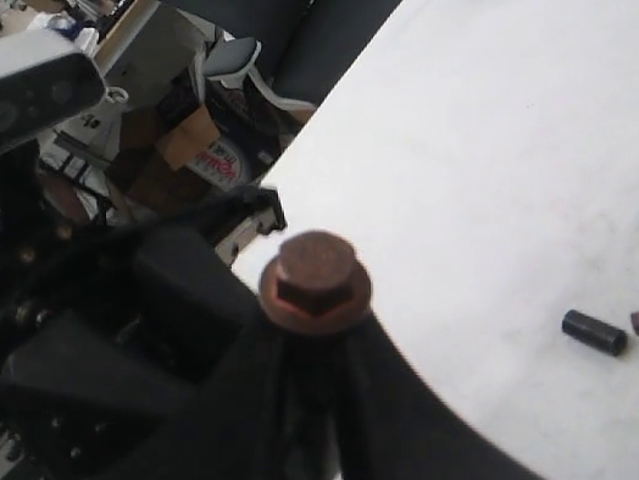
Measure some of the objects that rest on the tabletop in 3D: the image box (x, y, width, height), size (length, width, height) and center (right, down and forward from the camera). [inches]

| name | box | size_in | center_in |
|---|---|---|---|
| black cylinder | [562, 310, 66, 47] | [1.4, 0.6, 0.7] | [6.7, 2.3, 15.0] |

